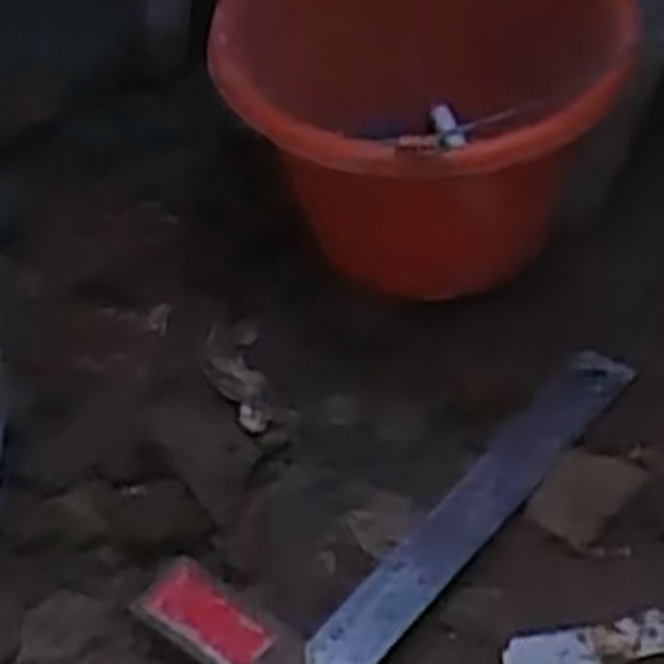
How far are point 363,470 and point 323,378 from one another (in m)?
0.062

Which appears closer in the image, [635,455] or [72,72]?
[635,455]

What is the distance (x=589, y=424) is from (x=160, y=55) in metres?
0.419

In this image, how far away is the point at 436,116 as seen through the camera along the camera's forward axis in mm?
860

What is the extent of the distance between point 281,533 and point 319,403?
0.263ft

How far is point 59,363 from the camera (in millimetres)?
812

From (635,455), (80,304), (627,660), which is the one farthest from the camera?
(80,304)

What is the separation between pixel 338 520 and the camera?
0.731 meters

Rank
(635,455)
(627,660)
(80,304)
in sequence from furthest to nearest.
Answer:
1. (80,304)
2. (635,455)
3. (627,660)

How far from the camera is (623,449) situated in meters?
0.748

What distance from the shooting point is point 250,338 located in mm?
784

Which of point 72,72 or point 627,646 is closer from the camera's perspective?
point 627,646

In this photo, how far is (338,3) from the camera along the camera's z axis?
0.877m

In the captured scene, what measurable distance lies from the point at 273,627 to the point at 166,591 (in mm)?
62

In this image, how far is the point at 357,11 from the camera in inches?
34.69

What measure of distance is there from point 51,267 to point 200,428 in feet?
0.572

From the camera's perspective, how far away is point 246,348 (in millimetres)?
782

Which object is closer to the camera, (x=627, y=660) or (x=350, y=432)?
(x=627, y=660)

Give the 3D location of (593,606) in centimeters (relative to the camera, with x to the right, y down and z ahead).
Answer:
(14.4, 15.0, 69.3)

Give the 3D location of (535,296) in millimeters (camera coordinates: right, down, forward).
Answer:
(129, -22, 794)

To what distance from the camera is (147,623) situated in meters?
0.683

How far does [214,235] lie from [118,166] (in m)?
0.085

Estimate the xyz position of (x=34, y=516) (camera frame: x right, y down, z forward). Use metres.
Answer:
(-0.165, 0.102, 0.729)
